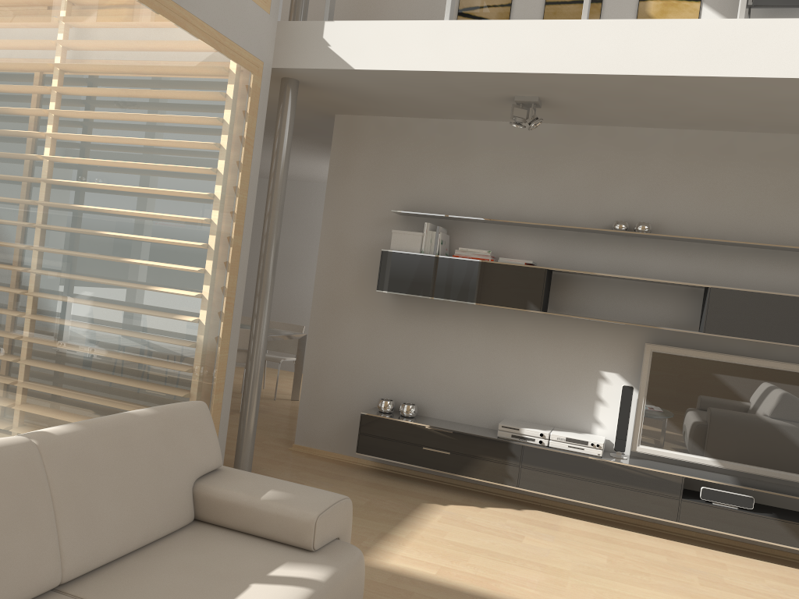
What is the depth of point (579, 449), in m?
4.683
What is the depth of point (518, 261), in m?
4.841
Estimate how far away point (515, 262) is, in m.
4.851
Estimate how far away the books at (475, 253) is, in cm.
493.6
